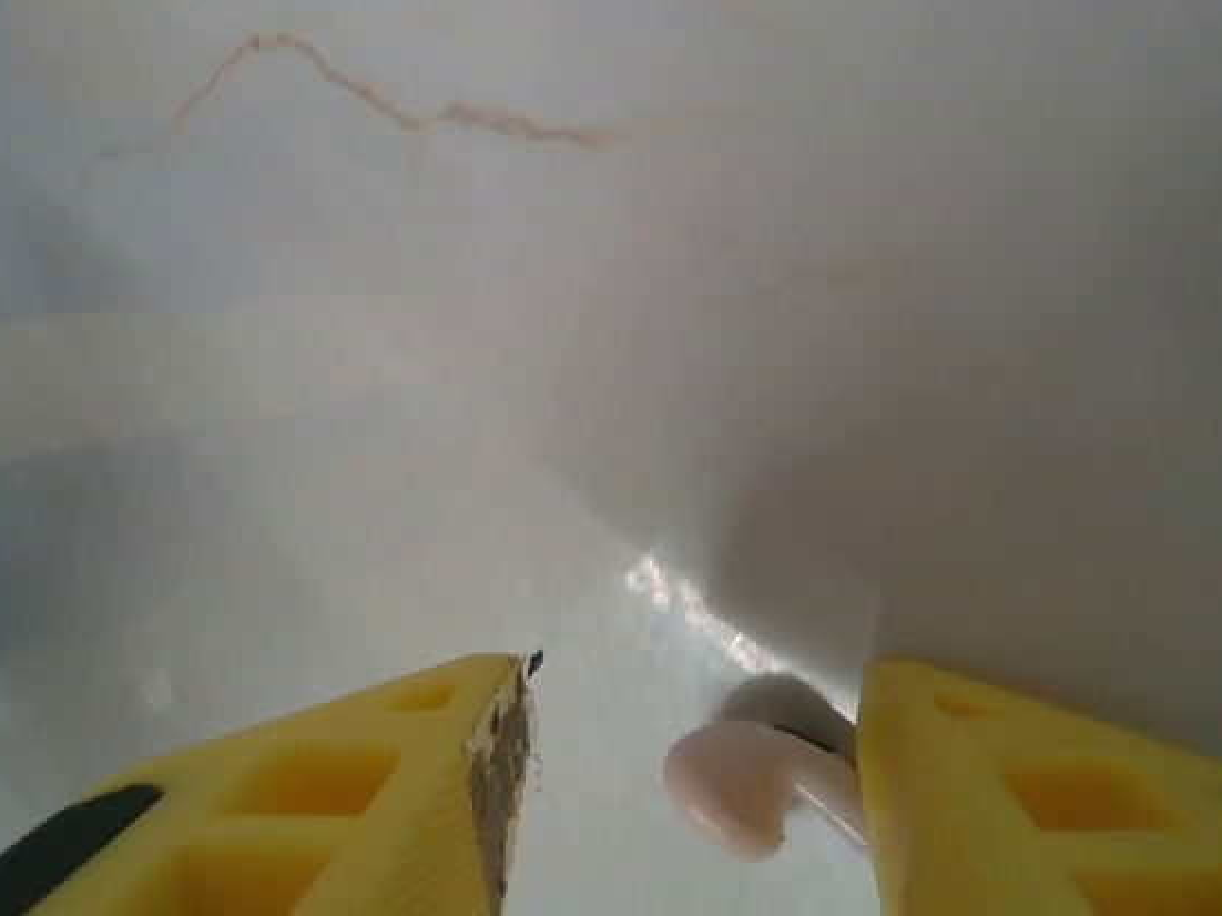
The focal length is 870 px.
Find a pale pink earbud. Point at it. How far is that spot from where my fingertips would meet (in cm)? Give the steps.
Where the fingertips would meet: at (693, 695), depth ≈ 9.4 cm
Pale pink earbud: at (737, 772), depth ≈ 9.7 cm
Ahead = object depth - fingertip depth = 9.7 - 9.4 = 0.3 cm
Right of the fingertips ≈ 0.5 cm
Down from the fingertips ≈ 1.0 cm
Straight-line distance = √(ahead² + right² + down²) = √(0.3² + 0.5² + 1.0²) = 1.2 cm
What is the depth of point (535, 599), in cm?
11.8
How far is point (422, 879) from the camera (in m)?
0.061
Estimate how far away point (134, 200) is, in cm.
16.0
